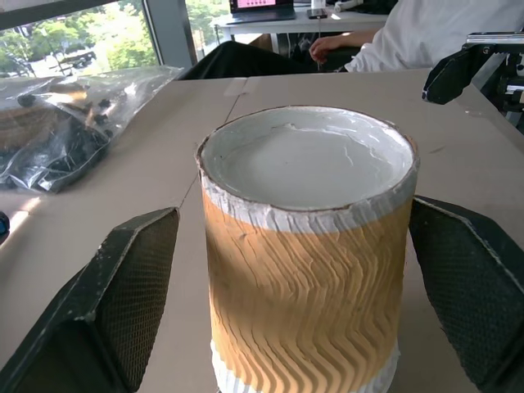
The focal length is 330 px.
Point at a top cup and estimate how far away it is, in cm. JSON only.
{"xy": [306, 270], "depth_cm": 7.1}
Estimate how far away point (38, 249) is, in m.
0.30
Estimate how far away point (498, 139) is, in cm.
36.4
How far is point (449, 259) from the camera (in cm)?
7.5
